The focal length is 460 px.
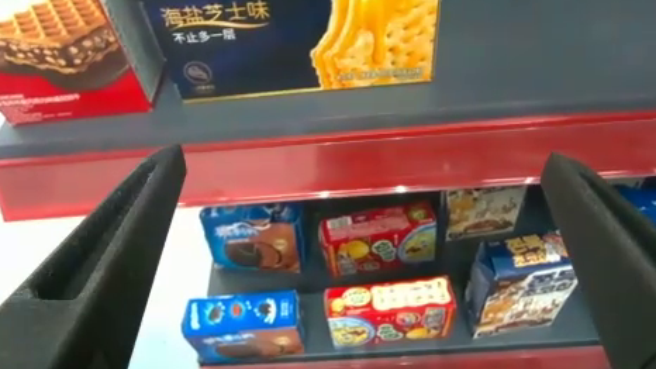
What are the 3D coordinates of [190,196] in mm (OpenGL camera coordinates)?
(-81, -7, -277)

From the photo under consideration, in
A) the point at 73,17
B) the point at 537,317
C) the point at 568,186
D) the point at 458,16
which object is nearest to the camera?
the point at 568,186

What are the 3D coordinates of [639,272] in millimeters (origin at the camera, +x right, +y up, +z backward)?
(57, -16, -84)

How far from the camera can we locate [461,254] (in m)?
0.61

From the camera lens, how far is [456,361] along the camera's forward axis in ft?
1.78

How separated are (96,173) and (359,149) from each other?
158 mm

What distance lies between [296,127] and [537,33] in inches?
6.89

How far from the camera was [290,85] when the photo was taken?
10.68 inches

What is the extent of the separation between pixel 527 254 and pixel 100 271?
0.45 m

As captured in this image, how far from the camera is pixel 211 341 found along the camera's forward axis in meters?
0.53

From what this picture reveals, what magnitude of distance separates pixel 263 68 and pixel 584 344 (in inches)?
19.42

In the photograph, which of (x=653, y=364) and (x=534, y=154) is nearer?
(x=653, y=364)

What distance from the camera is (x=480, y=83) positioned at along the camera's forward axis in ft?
0.90

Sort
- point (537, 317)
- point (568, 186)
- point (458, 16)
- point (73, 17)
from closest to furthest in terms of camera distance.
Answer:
point (568, 186)
point (73, 17)
point (458, 16)
point (537, 317)

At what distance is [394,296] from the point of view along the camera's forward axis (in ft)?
1.71

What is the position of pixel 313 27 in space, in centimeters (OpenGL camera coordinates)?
(-0.7, 8.2, -24.3)

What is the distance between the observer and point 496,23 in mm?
315

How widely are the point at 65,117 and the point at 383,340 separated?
414mm

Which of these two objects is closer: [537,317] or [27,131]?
[27,131]

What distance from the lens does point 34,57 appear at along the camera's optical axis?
0.834 ft

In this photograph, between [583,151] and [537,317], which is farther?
[537,317]

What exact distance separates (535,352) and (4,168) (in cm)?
54.6

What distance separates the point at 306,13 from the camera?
238 millimetres
